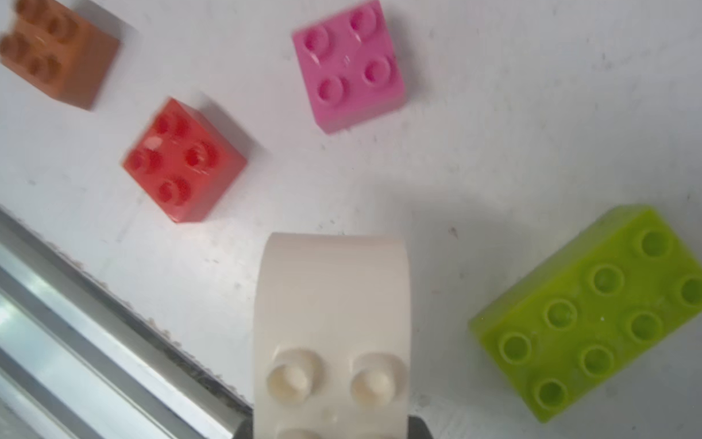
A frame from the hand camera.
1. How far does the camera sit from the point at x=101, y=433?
The camera is 15.4 centimeters from the point at x=101, y=433.
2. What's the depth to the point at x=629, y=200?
It's 13.9 centimeters away.
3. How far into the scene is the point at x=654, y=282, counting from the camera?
The camera is 12.3 centimeters from the point at x=654, y=282.
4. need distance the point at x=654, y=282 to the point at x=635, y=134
Roughly 4.6 centimeters.
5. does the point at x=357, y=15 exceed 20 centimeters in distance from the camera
No
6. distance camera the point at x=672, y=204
Close to 13.8 centimeters.
